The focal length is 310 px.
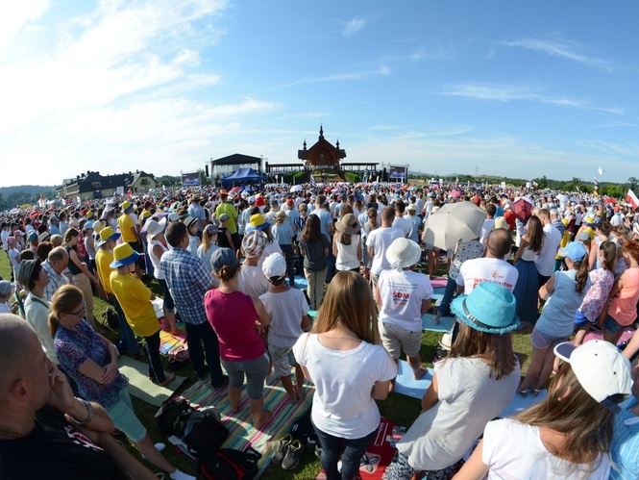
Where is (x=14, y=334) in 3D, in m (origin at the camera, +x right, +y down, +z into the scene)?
(-1.27, 0.39, 1.35)

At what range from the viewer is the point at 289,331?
3606mm

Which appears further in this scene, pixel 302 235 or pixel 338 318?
pixel 302 235

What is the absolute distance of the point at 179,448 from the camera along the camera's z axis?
11.6 feet

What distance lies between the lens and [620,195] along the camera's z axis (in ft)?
137

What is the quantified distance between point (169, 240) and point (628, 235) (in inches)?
312

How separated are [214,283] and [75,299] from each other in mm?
1679

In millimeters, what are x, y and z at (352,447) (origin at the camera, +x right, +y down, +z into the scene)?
(253, 1594, 2400)

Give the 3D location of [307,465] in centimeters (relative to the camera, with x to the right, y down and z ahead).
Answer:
(-13, 231, 323)

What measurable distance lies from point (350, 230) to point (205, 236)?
2.52 metres

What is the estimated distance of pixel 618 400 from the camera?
51.9 inches

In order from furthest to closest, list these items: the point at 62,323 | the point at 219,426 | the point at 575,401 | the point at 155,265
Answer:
the point at 155,265 > the point at 219,426 > the point at 62,323 > the point at 575,401

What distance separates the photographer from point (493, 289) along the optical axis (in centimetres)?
197

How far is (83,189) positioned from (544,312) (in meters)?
87.0

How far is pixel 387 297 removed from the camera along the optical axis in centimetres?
360

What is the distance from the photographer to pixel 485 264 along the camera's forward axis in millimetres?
3528

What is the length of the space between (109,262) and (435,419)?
5448mm

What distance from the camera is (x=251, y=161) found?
54061 millimetres

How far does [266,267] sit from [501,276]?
258 centimetres

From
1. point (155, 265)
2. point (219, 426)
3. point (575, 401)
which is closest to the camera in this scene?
point (575, 401)

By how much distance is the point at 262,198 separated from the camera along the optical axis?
36.0 feet

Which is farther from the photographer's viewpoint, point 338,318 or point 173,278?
point 173,278

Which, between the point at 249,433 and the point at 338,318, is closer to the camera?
the point at 338,318
